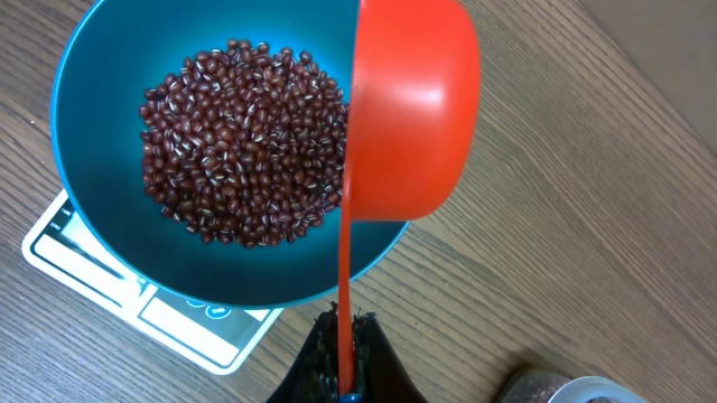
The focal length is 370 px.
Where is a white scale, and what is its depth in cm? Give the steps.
Location: (213, 334)
Edges: (34, 224), (254, 345)
Size in the image = √((254 - 34)² + (345 - 224)²) = 251 px
Physical size ≈ 15.1 cm
Distance from the camera = focal length × physical size / size in the image = 370 × 15.1 / 251 = 22.3 cm
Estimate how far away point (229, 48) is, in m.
0.21
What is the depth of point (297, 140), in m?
0.22
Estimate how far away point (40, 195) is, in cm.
22.9
